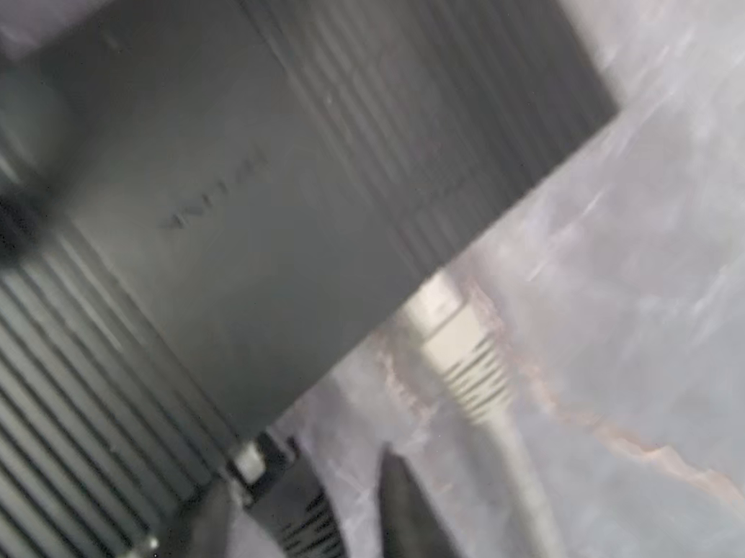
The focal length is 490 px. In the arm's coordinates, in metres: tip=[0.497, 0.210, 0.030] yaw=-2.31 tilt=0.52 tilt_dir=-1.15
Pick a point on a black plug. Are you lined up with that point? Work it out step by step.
Black plug: at (295, 513)
Where the gripper would land: (295, 484)
Offset right in the picture ≈ -0.002 m
Offset up in the picture ≈ -0.003 m
Picture right, in the arm's axes = (cos(yaw), sin(yaw)) = (cos(-2.31), sin(-2.31)) = (-0.674, -0.739)
Picture up, in the arm's axes = (-sin(yaw), cos(yaw)) = (0.739, -0.674)
Move = offset right · picture right + offset up · picture up = -0.002 · (-0.674, -0.739) + (-0.003) · (0.739, -0.674) = (-0.001, 0.004) m
Target = tip + move = (0.497, 0.210) + (-0.001, 0.004) = (0.496, 0.214) m
Distance to move = √((-0.001)² + 0.004²) = 0.004 m
Lined up (within 0.02 m)? 0.004 < 0.02, so yes
